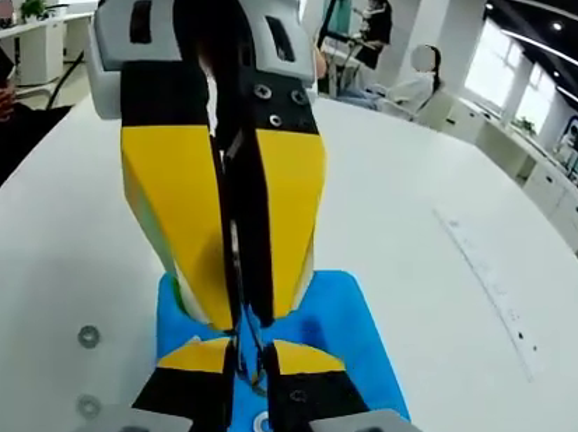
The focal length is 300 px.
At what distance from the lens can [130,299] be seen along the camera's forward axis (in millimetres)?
183

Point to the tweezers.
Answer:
[255,343]

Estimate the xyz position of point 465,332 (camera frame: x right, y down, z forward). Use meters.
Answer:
(0.182, 0.117, 0.245)

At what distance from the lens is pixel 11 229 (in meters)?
0.179

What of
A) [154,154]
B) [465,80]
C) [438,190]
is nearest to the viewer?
[154,154]

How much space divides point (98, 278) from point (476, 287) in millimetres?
396

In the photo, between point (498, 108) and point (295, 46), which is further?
point (498, 108)

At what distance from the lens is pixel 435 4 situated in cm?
290.2

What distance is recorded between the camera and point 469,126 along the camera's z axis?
259.2 cm

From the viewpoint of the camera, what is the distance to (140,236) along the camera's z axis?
230 millimetres

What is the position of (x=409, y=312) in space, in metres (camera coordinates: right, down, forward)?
(0.114, 0.089, 0.250)

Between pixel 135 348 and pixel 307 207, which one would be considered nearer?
pixel 307 207

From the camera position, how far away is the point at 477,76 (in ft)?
12.182

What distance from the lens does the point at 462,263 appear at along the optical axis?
333 millimetres

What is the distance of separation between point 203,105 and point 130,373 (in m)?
0.164

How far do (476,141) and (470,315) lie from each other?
2890 millimetres

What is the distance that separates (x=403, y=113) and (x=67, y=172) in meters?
2.094

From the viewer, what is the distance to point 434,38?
3086 millimetres
